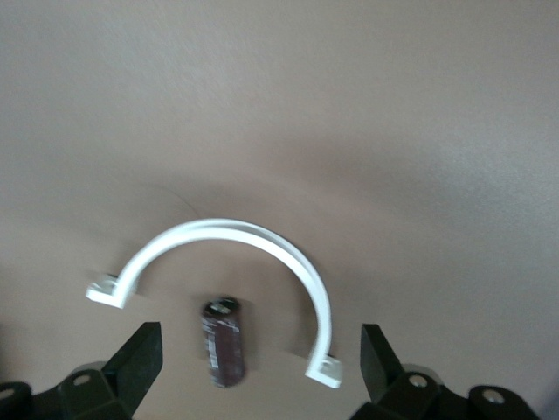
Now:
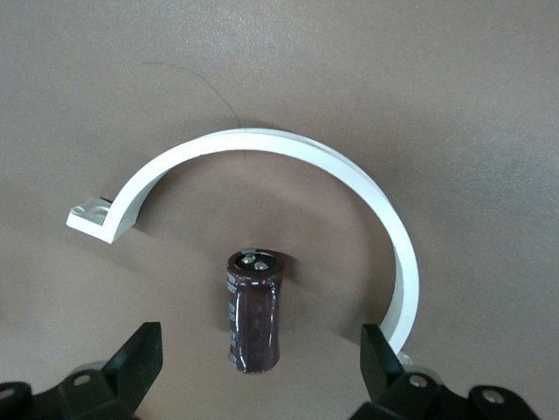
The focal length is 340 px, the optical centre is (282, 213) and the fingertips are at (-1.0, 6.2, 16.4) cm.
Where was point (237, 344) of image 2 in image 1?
[214, 366]
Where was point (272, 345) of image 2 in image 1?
[239, 364]
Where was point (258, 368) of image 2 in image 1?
[231, 383]
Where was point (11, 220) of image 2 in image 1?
[41, 298]
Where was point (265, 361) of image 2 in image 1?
[236, 377]
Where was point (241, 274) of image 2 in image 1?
[212, 317]
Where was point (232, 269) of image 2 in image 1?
[205, 314]
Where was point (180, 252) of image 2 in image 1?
[169, 307]
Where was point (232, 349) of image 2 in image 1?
[211, 371]
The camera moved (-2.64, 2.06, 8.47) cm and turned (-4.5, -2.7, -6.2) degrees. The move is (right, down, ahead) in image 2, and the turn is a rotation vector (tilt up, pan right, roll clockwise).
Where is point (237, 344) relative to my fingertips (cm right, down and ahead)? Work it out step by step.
In image 1: (214, 366)
Lens distortion: small
With the camera's turn undone = (214, 366) rotated by (4.5, 2.7, 6.2) degrees = (218, 327)
Disparity in x = 218 - 237 = -19 px
Pixels from centre = 218 - 282 = -64 px
Depth = (focal length * move right - pixels from centre * move ahead) / disparity = (340 * (-2.64) - (-64) * 8.47) / (-19) = (-897.6 - (-542.08)) / (-19) = -355.52 / (-19) = 18.7 cm
Right of the camera = (x - centre x) * depth / focal length = (237 - 282) * 18.7 / 340 = -2.5 cm
Down from the camera = (y - centre y) * depth / focal length = (344 - 213) * 18.7 / 340 = 7.2 cm
From the fingertips = (right, down, depth) - fingertips = (-2.5, 7.2, 18.7) - (-1.0, 6.2, 16.4) = (-1.5, 1.0, 2.3) cm
Between the fingers? no
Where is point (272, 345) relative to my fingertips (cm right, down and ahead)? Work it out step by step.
In image 1: (239, 364)
Lens distortion: small
With the camera's turn undone = (239, 364) rotated by (4.5, 2.7, 6.2) degrees = (242, 328)
Disparity in x = 242 - 272 = -30 px
Pixels from centre = 242 - 282 = -40 px
Depth = (focal length * move right - pixels from centre * move ahead) / disparity = (340 * (-2.64) - (-40) * 8.47) / (-30) = (-897.6 - (-338.8)) / (-30) = -558.8 / (-30) = 18.6 cm
Right of the camera = (x - centre x) * depth / focal length = (272 - 282) * 18.6 / 340 = -0.5 cm
Down from the camera = (y - centre y) * depth / focal length = (345 - 213) * 18.6 / 340 = 7.2 cm
From the fingertips = (right, down, depth) - fingertips = (-0.5, 7.2, 18.6) - (-1.0, 6.2, 16.4) = (0.5, 1.0, 2.2) cm
Between the fingers? no
